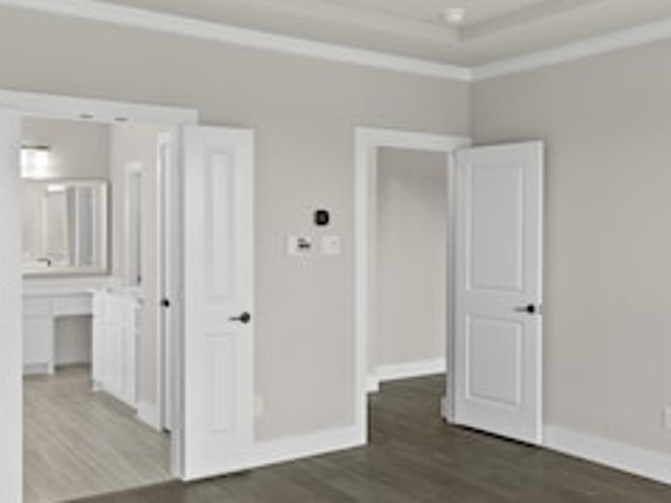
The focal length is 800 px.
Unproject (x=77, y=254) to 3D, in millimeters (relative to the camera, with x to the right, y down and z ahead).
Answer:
(-2646, 22, 8998)

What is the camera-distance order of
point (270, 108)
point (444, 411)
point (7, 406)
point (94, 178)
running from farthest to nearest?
point (94, 178) > point (444, 411) > point (270, 108) > point (7, 406)

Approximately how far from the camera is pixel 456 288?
619 centimetres

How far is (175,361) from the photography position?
16.9 ft

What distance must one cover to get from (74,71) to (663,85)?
11.3 feet

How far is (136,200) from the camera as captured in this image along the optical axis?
6982 millimetres

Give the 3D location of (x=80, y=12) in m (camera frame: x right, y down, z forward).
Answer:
(-1.39, -1.34, 4.75)

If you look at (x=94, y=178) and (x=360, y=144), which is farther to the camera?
(x=94, y=178)

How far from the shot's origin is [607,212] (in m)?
5.08

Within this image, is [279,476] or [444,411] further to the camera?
[444,411]

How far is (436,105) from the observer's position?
6.09 m

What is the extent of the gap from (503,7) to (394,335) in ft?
13.6

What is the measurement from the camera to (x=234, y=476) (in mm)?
5159

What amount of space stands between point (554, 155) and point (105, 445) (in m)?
3.72

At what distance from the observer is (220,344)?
5.19m

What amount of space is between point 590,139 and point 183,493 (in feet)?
11.1

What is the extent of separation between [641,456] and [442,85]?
3.06 meters

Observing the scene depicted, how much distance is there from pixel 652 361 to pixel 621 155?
132cm

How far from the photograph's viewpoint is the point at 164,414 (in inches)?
236

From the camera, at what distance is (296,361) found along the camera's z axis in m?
5.54

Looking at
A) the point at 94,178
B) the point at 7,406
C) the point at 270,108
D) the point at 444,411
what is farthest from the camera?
the point at 94,178

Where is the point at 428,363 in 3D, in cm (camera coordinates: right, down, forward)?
(101, 117, 840)

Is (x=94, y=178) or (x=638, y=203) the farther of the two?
(x=94, y=178)
